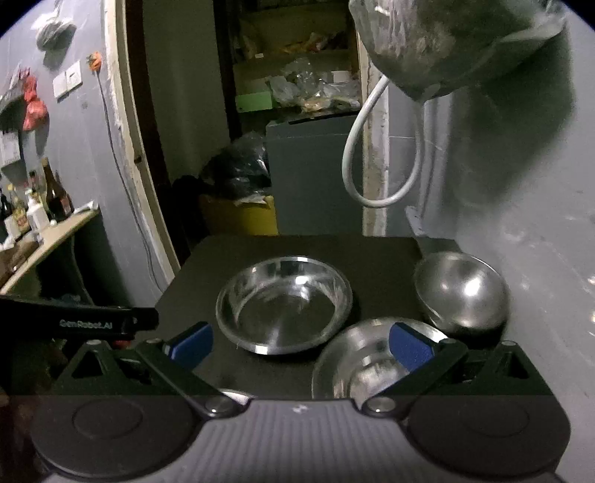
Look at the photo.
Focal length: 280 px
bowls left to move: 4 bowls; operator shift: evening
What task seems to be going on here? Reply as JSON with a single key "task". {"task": "handling or arranging bowls on a dark table"}
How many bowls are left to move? 4 bowls
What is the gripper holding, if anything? Nothing, it seems
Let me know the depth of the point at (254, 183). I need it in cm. About 154.4 centimeters
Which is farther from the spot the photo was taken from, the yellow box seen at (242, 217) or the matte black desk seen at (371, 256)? The yellow box
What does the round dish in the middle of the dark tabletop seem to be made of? It seems to be made of shiny metal, probably stainless steel.
